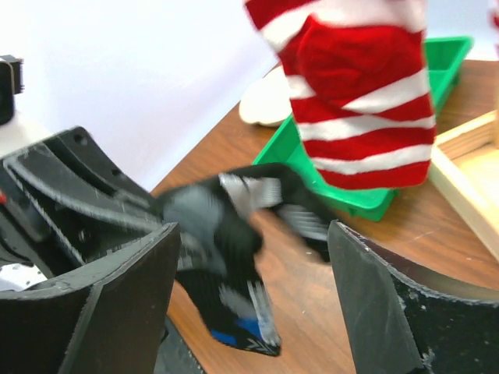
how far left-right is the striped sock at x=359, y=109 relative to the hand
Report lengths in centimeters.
6.2 cm right
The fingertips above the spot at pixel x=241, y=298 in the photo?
yes
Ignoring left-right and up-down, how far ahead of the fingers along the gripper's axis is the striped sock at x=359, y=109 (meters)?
0.069 m
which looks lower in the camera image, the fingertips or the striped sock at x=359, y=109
the fingertips
